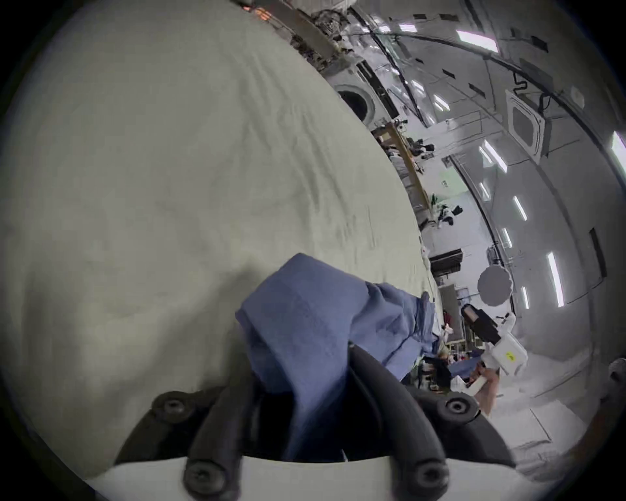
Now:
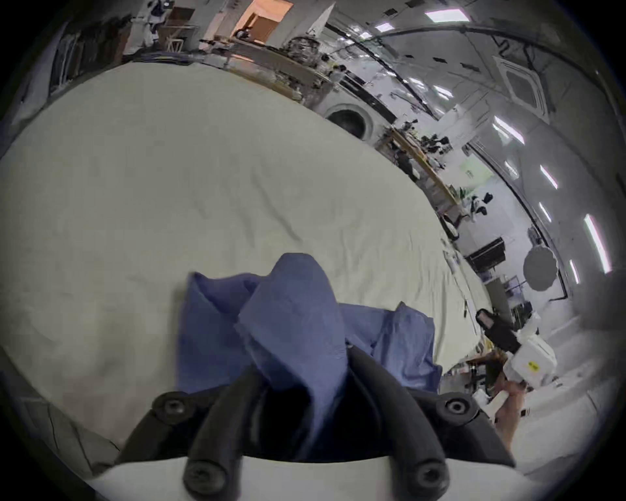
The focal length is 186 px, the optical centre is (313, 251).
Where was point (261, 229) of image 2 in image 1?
[311, 181]
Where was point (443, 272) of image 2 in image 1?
[420, 266]
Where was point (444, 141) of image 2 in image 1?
[429, 148]
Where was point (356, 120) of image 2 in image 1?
[357, 104]
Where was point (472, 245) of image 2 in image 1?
[432, 250]
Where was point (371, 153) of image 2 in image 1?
[374, 143]
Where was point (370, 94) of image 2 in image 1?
[381, 84]
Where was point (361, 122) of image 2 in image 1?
[362, 108]
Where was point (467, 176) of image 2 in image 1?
[442, 185]
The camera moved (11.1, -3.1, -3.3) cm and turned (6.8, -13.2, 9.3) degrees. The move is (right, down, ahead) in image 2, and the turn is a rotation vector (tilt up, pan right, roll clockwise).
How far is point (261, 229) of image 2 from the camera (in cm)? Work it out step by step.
In image 1: (311, 181)
Lens distortion: small
Without the rotation = (311, 181) rotated by (-6.8, 13.2, -9.3) degrees = (344, 202)
Parallax in x = 344 − 261 = 83 px
Pixels from centre = 344 − 313 = 31 px
Depth = (focal length × move right − pixels from centre × move ahead) ÷ parallax = (186 × 11.1 − 31 × (-3.3)) ÷ 83 = (2064.6 − (-102.3)) ÷ 83 = 2166.9 ÷ 83 = 26.1 cm
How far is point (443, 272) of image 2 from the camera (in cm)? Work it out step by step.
In image 1: (420, 266)
Lens distortion: too large to triangulate
Depth by eye ≈ 63.9 cm
